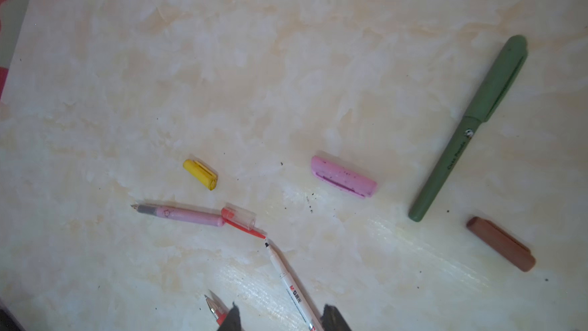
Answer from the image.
Hit the pink pen at (180, 213) from its left side, as seen in the image: would it move toward the picture's middle?
yes

Someone says the pink pen at (180, 213) is farther from the camera than the dark green pen at (468, 128). Are they right?
yes

From this camera angle, which side of the pink pen at (180, 213) should you search to find the dark green pen at (468, 128): right or left?
right

If the arm must stay on the far side of the lilac cap at (343, 176) from the dark green pen at (468, 128), which side of the lilac cap at (343, 176) should it be on, right or left?
left

Seen from the wrist camera, if the lilac cap at (343, 176) were carried over to a box held by the gripper, which way would the lilac cap at (343, 176) move, right or left?
left

